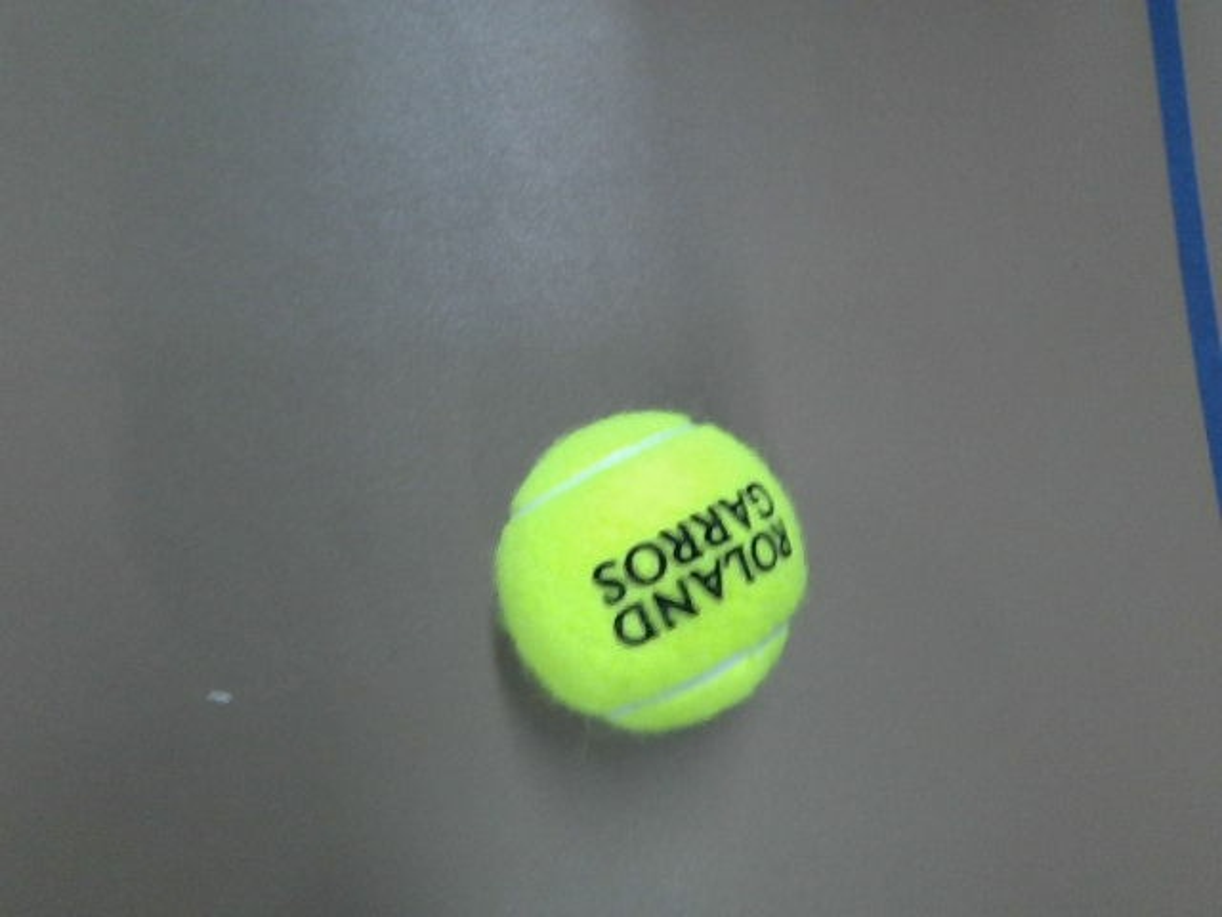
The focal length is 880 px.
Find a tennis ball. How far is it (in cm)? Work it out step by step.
Position in the image: (652, 558)
Edges: (595, 716), (703, 424)
Size in pixels = sqrt((703 - 595)**2 + (716 - 424)**2) = 311 px
Actual size ~ 6.8 cm
Depth = focal length * actual size / size in pixels = 880 * 6.8 / 311 = 19.2 cm
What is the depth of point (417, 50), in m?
0.245
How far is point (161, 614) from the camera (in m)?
0.209
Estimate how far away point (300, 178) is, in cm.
23.3
